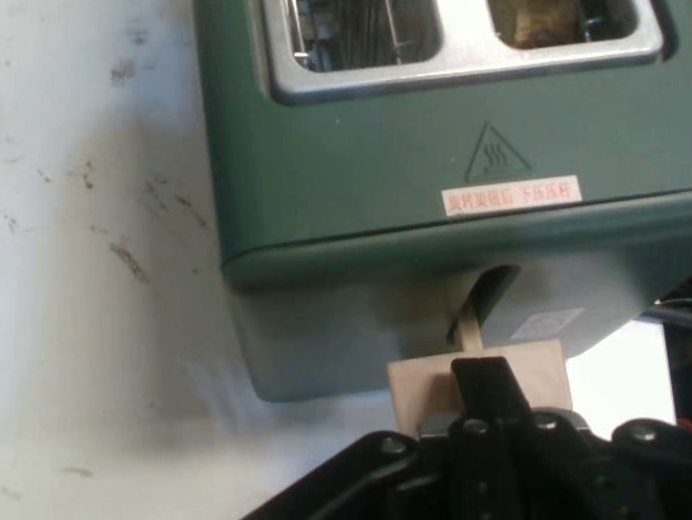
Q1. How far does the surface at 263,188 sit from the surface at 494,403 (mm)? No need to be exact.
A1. 65 mm

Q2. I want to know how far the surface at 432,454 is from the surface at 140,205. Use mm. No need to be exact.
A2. 231 mm

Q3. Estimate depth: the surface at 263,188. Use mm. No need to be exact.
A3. 164 mm

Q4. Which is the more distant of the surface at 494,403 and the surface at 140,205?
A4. the surface at 140,205

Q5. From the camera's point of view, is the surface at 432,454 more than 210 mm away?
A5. no

